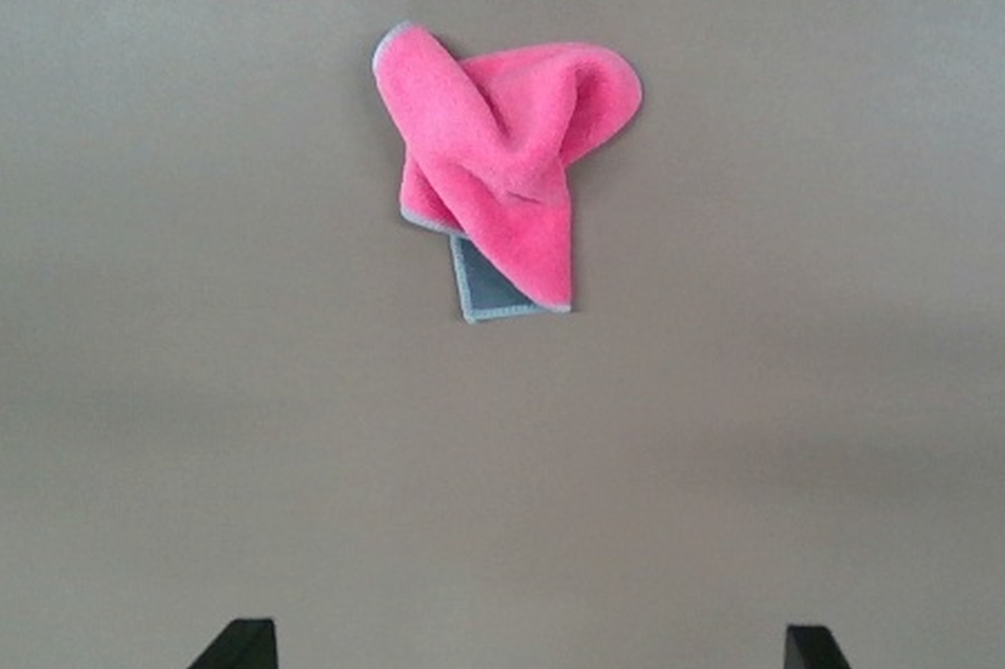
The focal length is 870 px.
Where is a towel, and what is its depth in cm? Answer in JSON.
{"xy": [493, 125], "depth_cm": 49.0}
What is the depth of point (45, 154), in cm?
54.0
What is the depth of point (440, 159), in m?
0.497
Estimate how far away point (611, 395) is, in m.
0.588
